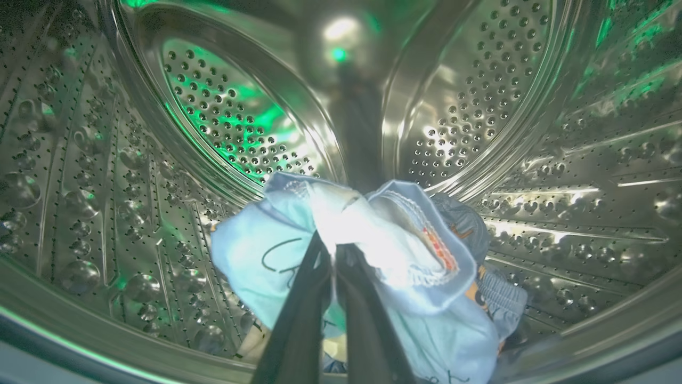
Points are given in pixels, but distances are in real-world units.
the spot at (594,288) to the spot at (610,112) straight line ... 6.1 in
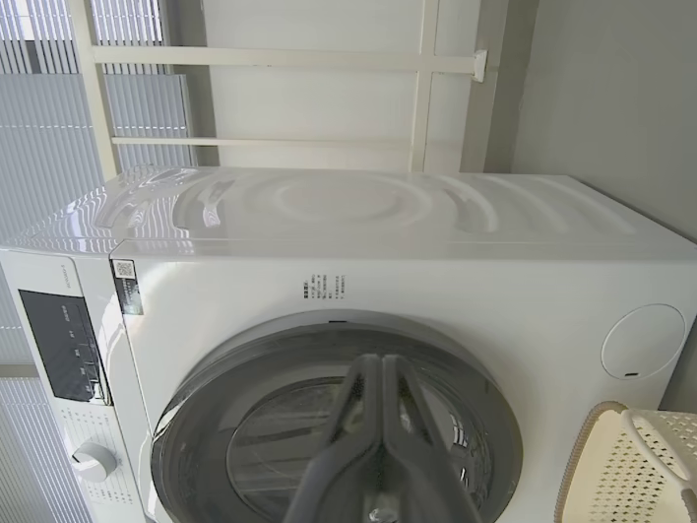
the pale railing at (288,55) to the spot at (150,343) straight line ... 31.2 in
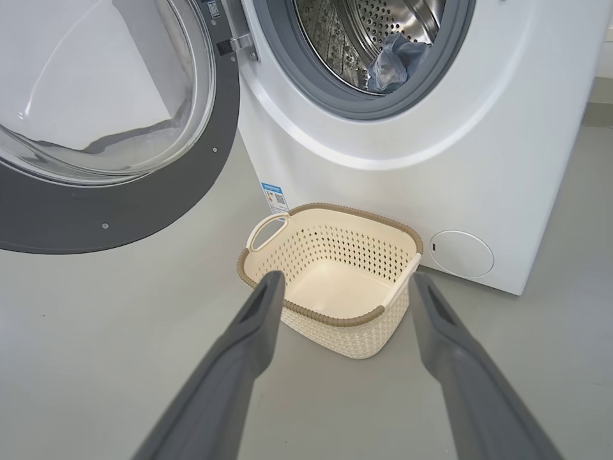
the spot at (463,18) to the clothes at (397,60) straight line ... 6.5 in
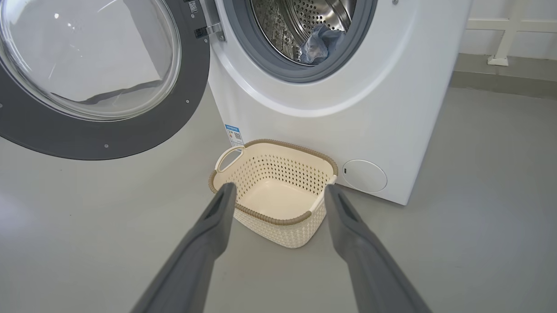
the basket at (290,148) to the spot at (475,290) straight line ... 17.4 in
